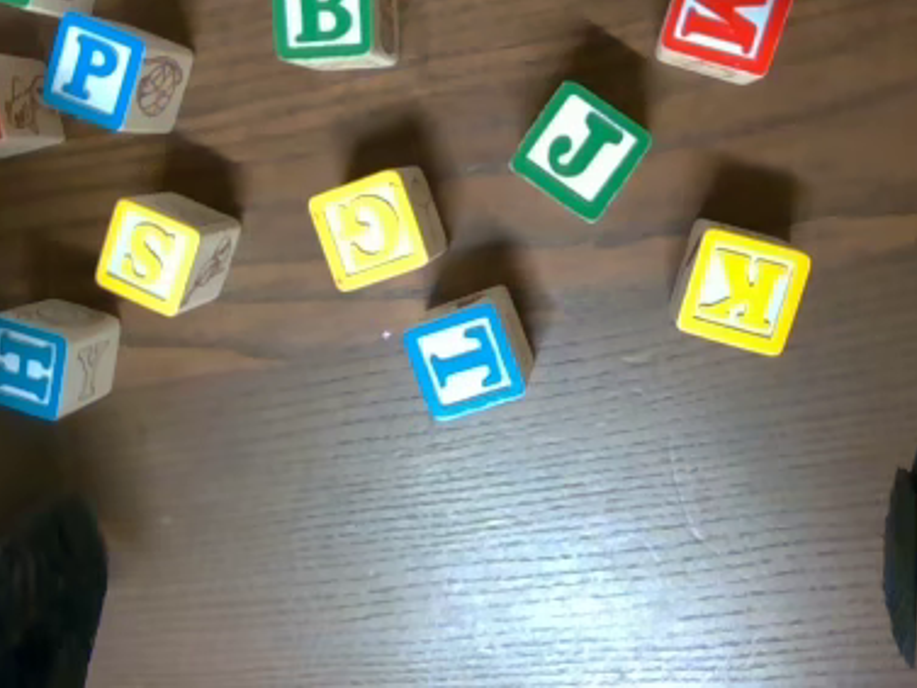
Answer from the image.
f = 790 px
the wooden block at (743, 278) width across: 1.3 inches
